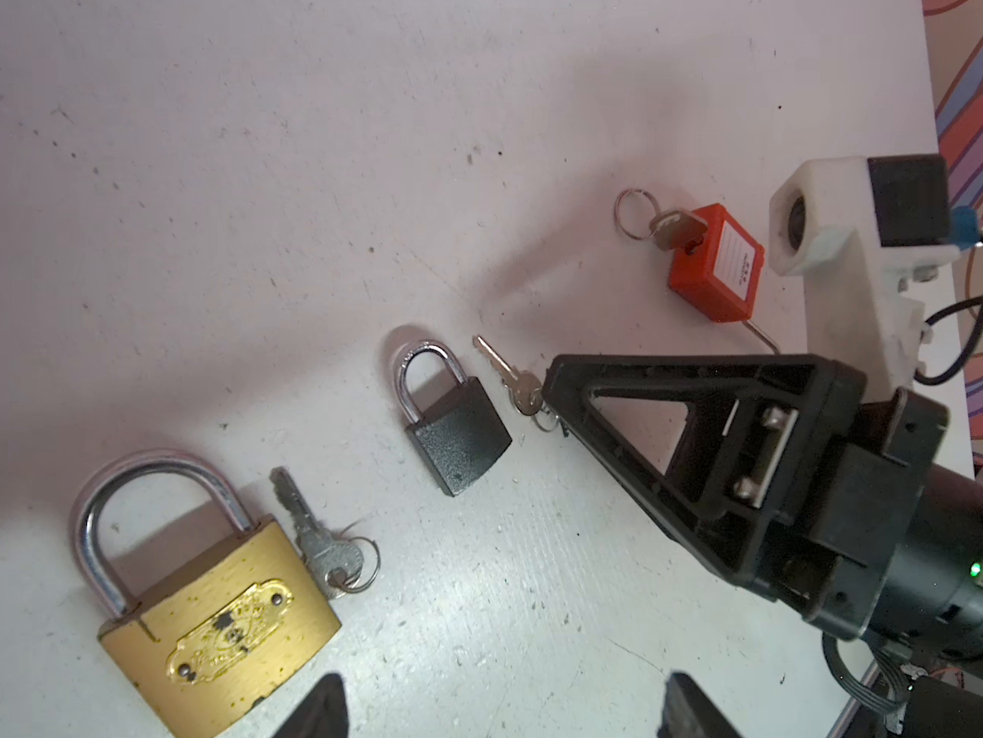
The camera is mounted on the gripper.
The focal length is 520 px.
Question: Turn the image upside down: which of the red padlock located at (716, 265) or the brass padlock located at (221, 639) would now appear higher?
Answer: the brass padlock

Question: If you slide a card upward over the picture from the bottom, which of the silver key located at (312, 539) or the small key located at (508, 376) disappears later?
Answer: the small key

Question: Suppose someone exchanges the positions of the silver key located at (312, 539) and the small black padlock located at (460, 435); where would the small black padlock located at (460, 435) sit relative to the silver key located at (312, 539) in the photo, right or left?
Answer: left

Question: Does nudging the small black padlock located at (460, 435) toward the left edge of the picture mean closing in on the silver key located at (312, 539) sideways?
Answer: yes

Question: A person faces the camera. To push the red padlock located at (716, 265) toward the brass padlock located at (221, 639), which way should they slide it, their right or left?
Answer: right

Question: Is the red padlock located at (716, 265)'s pixel column index in the image higher than the brass padlock located at (221, 639)'s?
Answer: yes

